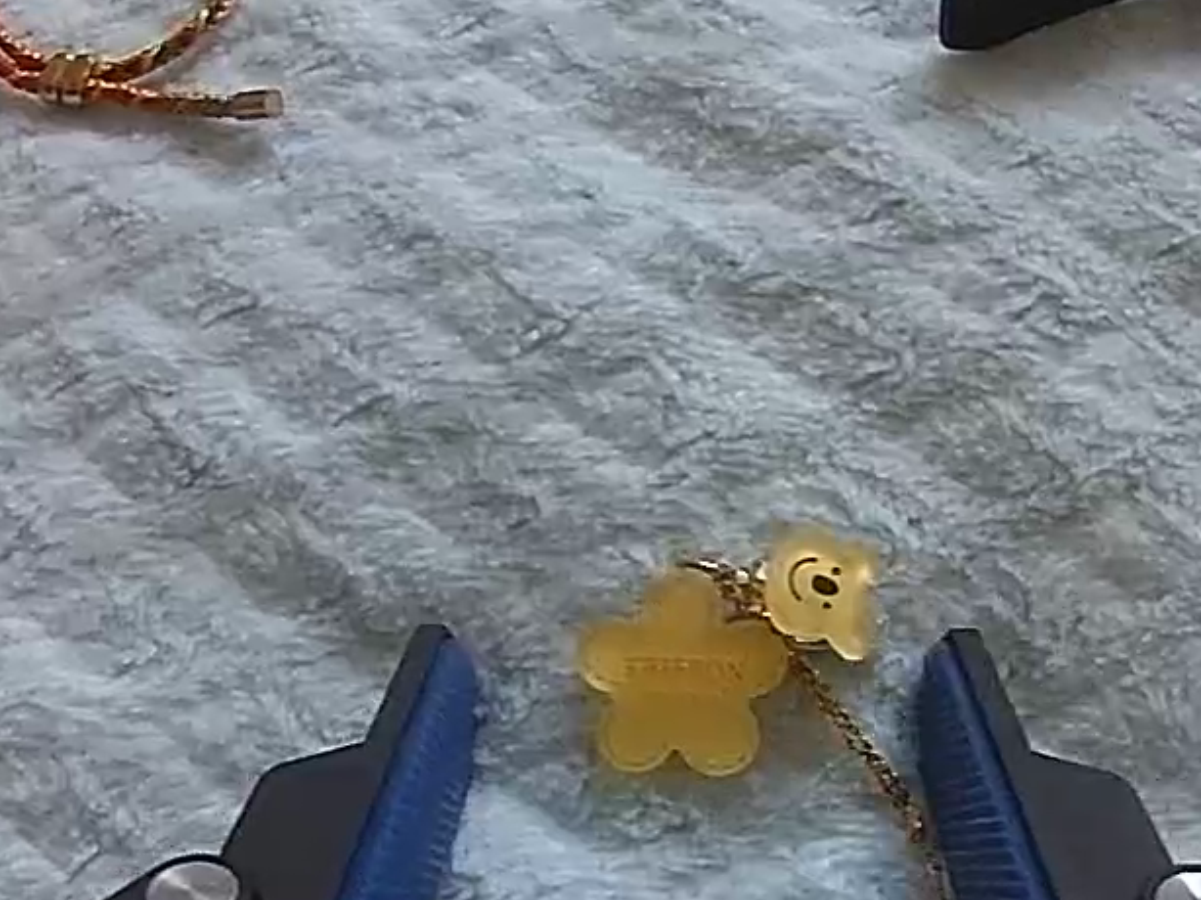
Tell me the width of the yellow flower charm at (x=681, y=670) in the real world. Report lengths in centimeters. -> 2.0 cm.
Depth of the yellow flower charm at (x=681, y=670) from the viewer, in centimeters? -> 11.4 cm.
